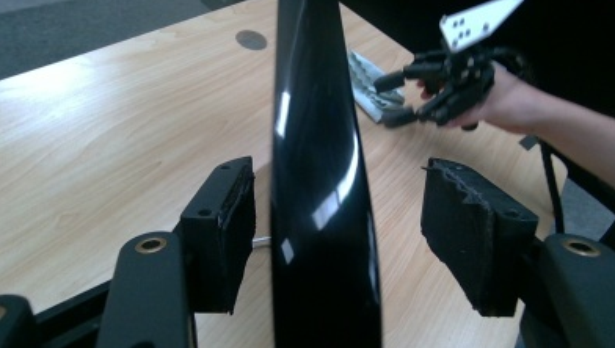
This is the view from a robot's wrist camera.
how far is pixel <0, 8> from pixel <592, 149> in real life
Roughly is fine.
Around 1839 millimetres.
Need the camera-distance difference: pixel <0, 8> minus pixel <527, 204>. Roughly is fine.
Around 792 millimetres.
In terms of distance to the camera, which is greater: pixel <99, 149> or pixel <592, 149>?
Pixel <592, 149>.
